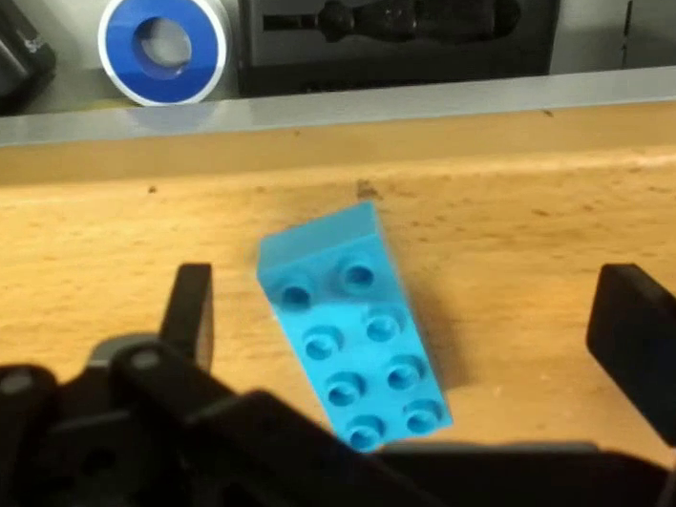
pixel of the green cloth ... Not in view.
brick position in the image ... column 354, row 331
